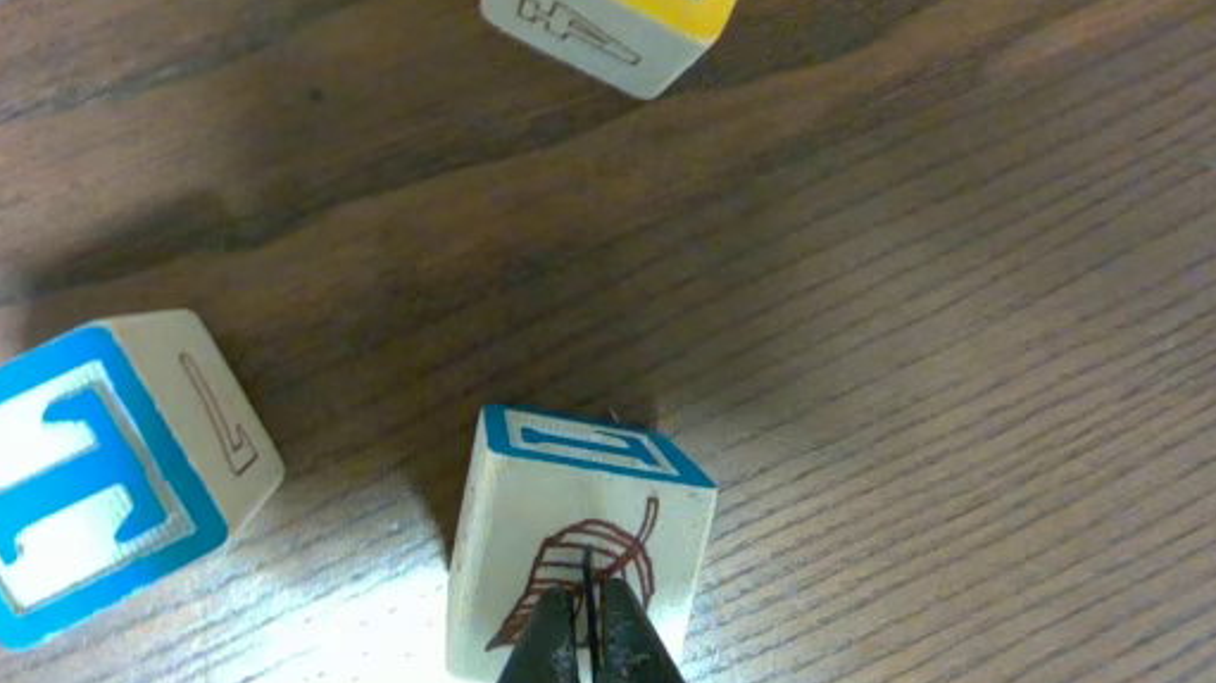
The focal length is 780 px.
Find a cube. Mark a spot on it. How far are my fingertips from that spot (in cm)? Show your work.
Where the fingertips would meet: pixel (559, 656), depth ≈ 9.5 cm
Cube: pixel (79, 472), depth ≈ 8.8 cm
Ahead = object depth - fingertip depth = 8.8 - 9.5 = -0.7 cm
Right of the fingertips ≈ -5.5 cm
Down from the fingertips ≈ -2.3 cm
Total distance = √(ahead² + right² + down²) = √((-0.7)² + (-5.5)² + (-2.3)²) = 6.0 cm
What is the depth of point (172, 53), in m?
0.11
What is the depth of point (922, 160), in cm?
12.9
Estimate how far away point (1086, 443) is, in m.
0.14
